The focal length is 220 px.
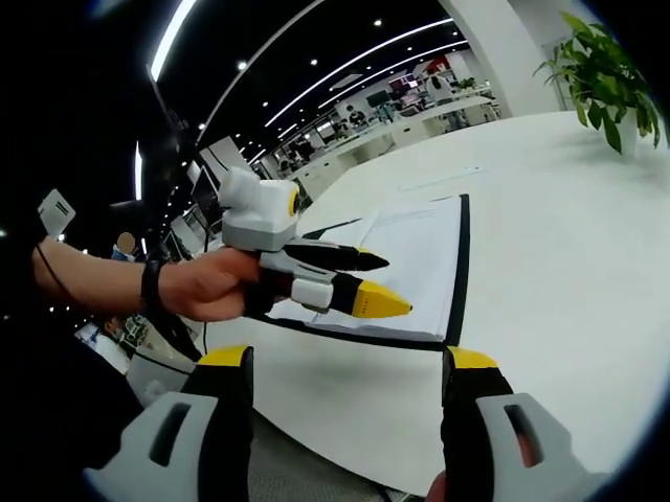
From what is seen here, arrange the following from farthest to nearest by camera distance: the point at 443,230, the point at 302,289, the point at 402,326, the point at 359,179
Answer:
the point at 359,179, the point at 443,230, the point at 402,326, the point at 302,289

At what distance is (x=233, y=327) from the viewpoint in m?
0.457

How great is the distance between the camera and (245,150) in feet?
15.938

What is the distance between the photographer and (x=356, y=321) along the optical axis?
26.6 cm

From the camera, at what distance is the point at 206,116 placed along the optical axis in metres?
2.895

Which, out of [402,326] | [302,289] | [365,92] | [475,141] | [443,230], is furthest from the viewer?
[365,92]

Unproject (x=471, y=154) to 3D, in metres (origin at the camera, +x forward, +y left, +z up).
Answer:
(0.530, -0.383, 0.304)

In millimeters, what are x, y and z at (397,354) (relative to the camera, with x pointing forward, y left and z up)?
(215, -58, -104)

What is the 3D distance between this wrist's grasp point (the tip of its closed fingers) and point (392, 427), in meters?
0.103

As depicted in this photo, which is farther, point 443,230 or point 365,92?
point 365,92

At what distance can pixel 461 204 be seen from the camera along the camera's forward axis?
35.9 centimetres

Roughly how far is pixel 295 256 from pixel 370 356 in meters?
0.140

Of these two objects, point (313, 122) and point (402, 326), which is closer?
point (402, 326)

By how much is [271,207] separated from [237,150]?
534.2 cm

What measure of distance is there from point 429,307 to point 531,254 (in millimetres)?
151

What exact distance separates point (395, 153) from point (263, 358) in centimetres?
104.7

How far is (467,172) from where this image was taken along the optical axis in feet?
1.480

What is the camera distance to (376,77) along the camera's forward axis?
4.551m

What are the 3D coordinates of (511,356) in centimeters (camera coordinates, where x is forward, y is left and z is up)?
(14.0, -15.0, -8.9)

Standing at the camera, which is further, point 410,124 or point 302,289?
point 410,124

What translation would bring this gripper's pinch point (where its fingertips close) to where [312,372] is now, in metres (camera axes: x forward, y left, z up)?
(0.125, 0.043, -0.086)

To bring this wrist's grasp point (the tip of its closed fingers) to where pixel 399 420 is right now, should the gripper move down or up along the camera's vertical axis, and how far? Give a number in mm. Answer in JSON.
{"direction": "down", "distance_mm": 86}

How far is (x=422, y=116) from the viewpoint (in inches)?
84.13

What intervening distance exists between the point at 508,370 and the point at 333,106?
633.5 centimetres

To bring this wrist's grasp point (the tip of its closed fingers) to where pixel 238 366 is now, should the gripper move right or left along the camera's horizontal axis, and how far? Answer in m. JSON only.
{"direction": "left", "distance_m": 0.044}

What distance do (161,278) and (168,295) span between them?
19 millimetres

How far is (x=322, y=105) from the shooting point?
15.997ft
